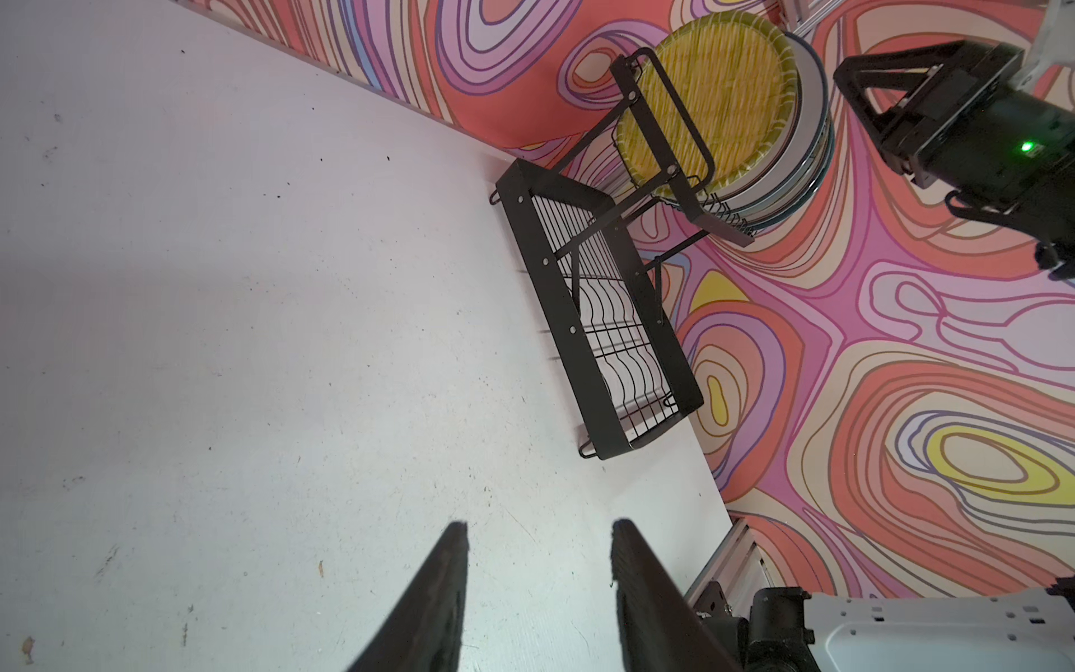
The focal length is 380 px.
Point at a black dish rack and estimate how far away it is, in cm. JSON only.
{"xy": [636, 390], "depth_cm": 60.3}
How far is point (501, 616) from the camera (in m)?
0.328
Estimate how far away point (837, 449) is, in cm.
62.4
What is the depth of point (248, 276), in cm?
29.9
